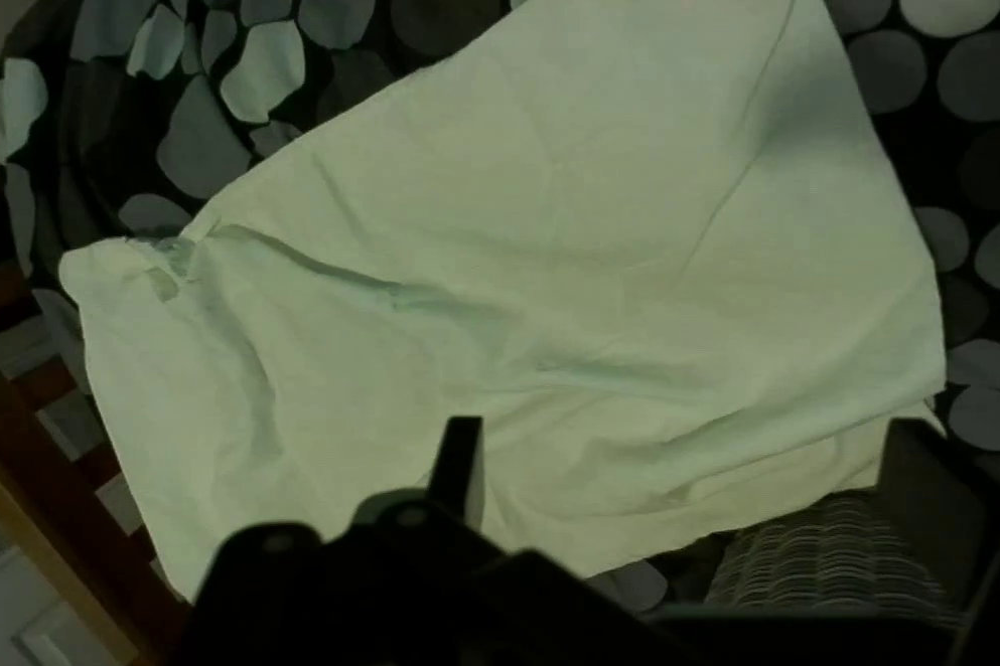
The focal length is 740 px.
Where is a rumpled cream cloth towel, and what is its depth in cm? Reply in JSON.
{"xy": [596, 221], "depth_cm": 43.5}
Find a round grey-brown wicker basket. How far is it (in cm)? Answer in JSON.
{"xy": [817, 552], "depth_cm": 44.1}
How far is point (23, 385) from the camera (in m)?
0.731
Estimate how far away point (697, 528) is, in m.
0.518
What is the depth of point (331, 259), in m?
0.538
